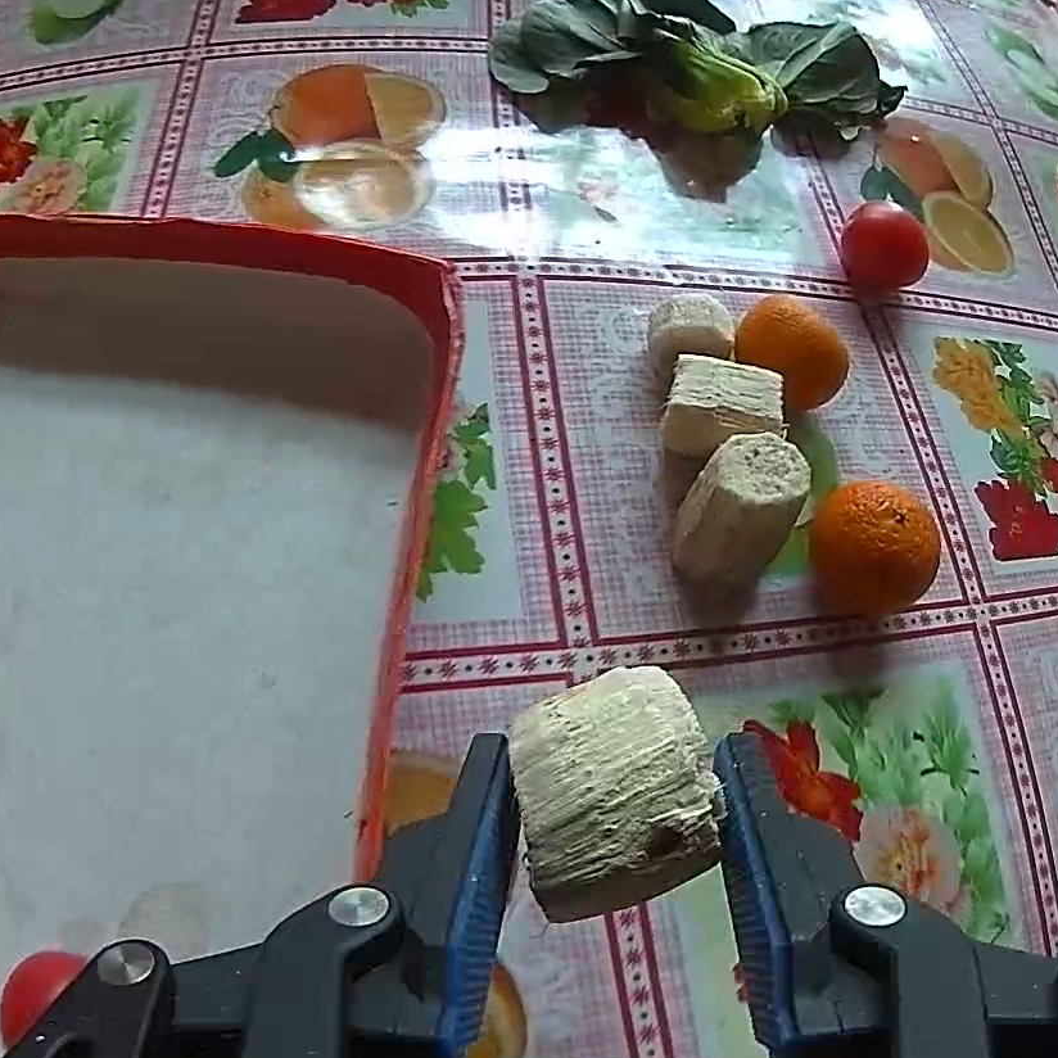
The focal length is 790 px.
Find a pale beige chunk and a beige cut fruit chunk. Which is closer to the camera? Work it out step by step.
Pale beige chunk: at (713, 402), depth ≈ 19.5 cm
Beige cut fruit chunk: at (620, 796), depth ≈ 9.9 cm
Comparison: 9.9 < 19.5
Closer to the camera: beige cut fruit chunk
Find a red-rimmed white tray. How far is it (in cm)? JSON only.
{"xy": [43, 658], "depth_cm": 15.3}
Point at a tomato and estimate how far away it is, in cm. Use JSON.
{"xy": [884, 252], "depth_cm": 25.4}
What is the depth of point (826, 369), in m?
0.216
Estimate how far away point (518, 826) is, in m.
0.108
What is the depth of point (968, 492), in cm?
24.3
